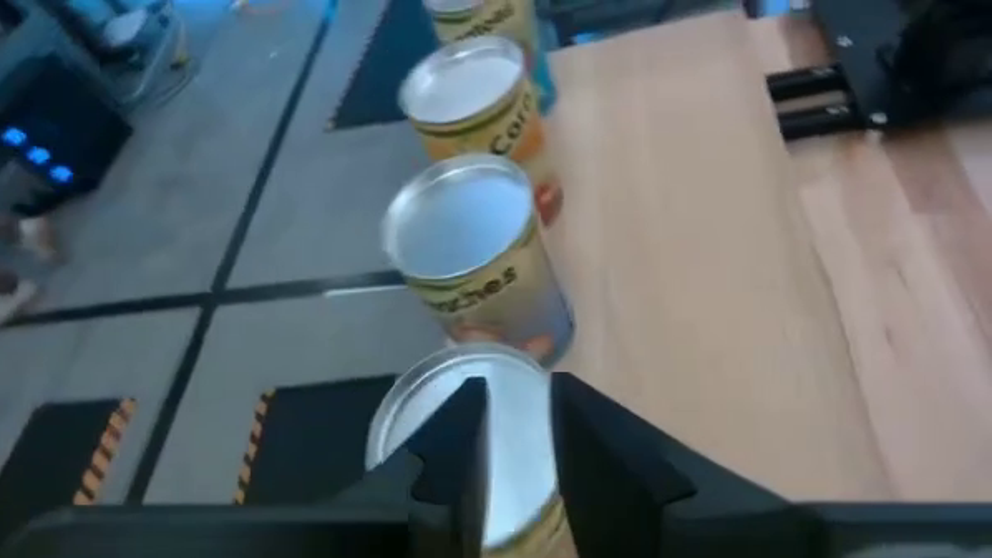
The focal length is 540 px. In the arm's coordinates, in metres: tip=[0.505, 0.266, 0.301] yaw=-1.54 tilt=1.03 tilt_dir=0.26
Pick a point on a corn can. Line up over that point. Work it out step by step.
Corn can: pixel (530, 474)
Where the gripper would land: (615, 551)
Gap right in the picture ≈ -0.009 m
Gap up in the picture ≈ 0.000 m
Picture right, in the arm's axes = (cos(yaw), sin(yaw)) = (cos(-1.54), sin(-1.54)) = (0.031, -1.000)
Picture up, in the arm's axes = (-sin(yaw), cos(yaw)) = (1.000, 0.031)
Move = gap right × picture right + gap up × picture up = -0.009 × (0.031, -1.000) + 0.000 × (1.000, 0.031) = (0.000, 0.009) m
Target = tip + move = (0.505, 0.266) + (0.000, 0.009) = (0.505, 0.275) m
Length of the move = √(0.000² + 0.009²) = 0.009 m
Lined up before the move (within 0.02 m)? 0.009 < 0.02, so yes
